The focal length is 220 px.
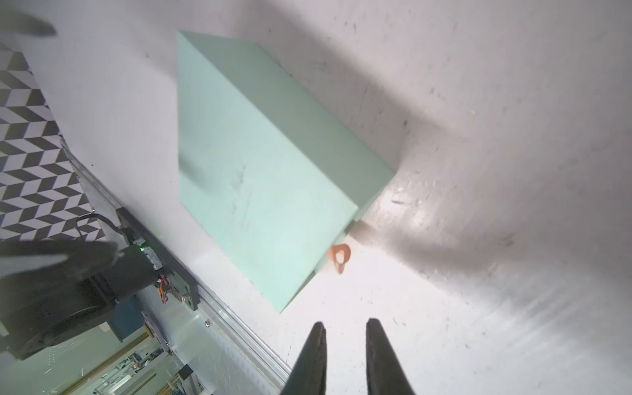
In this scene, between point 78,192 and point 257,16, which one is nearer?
point 257,16

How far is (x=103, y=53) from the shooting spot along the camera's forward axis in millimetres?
184

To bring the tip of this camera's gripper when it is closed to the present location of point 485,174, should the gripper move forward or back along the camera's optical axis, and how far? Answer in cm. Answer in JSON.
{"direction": "back", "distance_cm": 1.8}

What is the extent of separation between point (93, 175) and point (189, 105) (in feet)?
1.433

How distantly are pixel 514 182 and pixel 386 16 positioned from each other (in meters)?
0.067

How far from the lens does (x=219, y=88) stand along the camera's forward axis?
0.265 ft

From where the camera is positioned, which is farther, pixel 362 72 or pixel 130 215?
pixel 130 215

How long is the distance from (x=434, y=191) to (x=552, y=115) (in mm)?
38

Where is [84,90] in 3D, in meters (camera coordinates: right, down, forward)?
(-0.261, -0.115, 0.241)

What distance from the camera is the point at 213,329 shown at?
313 millimetres

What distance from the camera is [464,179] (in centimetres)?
8.0

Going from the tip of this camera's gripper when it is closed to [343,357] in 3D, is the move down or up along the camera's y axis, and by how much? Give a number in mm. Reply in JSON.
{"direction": "down", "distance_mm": 53}

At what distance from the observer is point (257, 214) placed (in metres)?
0.095

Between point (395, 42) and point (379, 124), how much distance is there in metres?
0.025

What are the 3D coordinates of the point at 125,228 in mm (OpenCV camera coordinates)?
(-321, 38, 358)

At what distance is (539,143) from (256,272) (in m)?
0.122

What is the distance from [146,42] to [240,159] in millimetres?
131

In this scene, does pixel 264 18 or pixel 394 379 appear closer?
pixel 394 379

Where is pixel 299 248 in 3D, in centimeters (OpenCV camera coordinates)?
(-1.0, 1.7, 8.9)

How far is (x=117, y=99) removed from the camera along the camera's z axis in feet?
0.664

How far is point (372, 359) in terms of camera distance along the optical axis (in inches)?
2.86

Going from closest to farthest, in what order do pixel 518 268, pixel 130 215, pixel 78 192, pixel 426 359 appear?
pixel 518 268
pixel 426 359
pixel 130 215
pixel 78 192

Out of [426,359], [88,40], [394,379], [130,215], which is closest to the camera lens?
[394,379]

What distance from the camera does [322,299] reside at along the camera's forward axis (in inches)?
5.86

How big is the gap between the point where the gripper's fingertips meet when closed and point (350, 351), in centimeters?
7.4

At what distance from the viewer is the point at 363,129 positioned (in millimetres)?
92

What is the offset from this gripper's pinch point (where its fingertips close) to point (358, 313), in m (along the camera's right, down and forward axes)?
(0.017, 0.012, 0.041)
